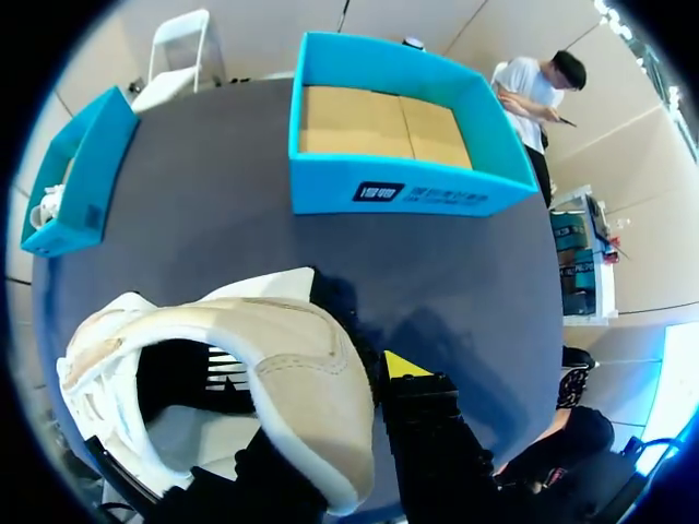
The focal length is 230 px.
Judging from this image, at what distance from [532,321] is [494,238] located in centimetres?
22.5

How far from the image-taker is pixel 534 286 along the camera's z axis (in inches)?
17.30

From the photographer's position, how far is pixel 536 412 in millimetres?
403

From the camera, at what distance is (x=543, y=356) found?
0.427 meters

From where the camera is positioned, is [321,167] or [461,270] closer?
[321,167]

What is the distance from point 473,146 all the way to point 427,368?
450 mm

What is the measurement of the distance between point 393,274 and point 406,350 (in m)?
0.120

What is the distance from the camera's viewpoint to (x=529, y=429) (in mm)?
389

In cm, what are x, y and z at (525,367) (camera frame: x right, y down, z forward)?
(37.5, 23.1, 40.3)

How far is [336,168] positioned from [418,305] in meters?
0.235

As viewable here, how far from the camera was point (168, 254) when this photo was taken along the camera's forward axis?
25.3 centimetres

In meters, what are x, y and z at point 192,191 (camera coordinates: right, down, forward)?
(-0.274, -0.122, 0.275)

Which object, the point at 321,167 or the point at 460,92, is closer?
the point at 321,167

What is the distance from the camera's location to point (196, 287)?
26.2 cm

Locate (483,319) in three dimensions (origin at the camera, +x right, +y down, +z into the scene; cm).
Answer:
(21.9, 9.4, 38.0)

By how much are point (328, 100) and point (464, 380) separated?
0.582m

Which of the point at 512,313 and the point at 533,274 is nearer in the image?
the point at 512,313

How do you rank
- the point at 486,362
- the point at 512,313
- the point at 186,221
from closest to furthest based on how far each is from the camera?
the point at 186,221 → the point at 486,362 → the point at 512,313

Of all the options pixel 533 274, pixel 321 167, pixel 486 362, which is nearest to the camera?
pixel 321 167

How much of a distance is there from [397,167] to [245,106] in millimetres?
348

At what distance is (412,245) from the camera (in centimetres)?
35.9

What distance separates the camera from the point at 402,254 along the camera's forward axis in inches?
13.85

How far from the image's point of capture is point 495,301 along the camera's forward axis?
15.50 inches
